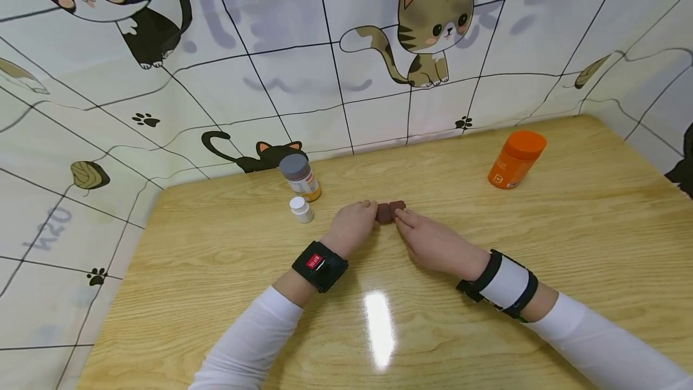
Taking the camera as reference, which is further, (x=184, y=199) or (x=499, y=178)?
(x=184, y=199)

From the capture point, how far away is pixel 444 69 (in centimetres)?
41.6

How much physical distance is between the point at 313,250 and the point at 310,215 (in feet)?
0.45

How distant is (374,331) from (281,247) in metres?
0.22

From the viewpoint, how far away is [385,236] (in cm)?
45.3

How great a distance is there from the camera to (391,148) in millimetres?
576

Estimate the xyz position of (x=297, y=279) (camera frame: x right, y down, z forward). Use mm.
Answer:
(-59, 122, 338)

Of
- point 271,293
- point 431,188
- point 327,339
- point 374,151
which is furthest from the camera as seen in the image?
point 374,151

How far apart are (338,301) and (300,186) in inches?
8.98

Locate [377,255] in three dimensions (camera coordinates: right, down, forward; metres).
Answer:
(0.059, 0.112, 0.434)

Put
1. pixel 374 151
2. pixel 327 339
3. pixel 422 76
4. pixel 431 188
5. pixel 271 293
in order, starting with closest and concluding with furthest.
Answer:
pixel 271 293
pixel 327 339
pixel 422 76
pixel 431 188
pixel 374 151

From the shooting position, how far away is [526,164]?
0.41 metres

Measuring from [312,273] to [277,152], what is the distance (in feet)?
1.06

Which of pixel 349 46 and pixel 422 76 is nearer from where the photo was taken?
pixel 349 46

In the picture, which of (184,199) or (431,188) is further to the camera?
(184,199)

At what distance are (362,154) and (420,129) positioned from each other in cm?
13.8

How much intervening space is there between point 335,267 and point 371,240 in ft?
0.41

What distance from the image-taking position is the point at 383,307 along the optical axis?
0.38 m

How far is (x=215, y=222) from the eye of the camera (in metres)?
0.54

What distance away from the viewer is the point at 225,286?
17.78 inches

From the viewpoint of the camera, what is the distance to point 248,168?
0.60 meters

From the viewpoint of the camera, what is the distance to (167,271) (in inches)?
19.22

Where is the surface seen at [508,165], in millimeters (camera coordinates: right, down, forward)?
(272, -55, 420)
